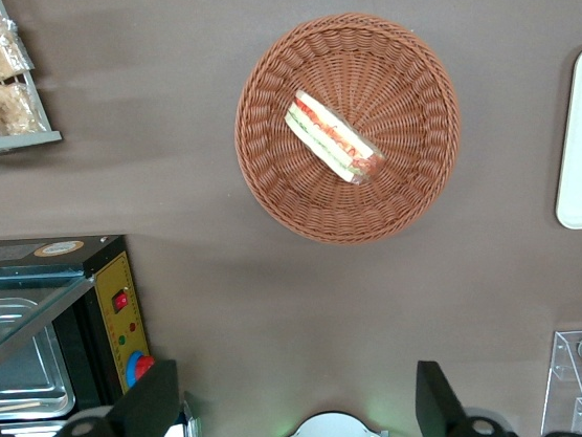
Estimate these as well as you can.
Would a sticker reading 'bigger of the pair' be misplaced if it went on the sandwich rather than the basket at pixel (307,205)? yes
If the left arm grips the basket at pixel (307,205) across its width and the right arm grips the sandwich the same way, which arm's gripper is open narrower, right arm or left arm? right arm
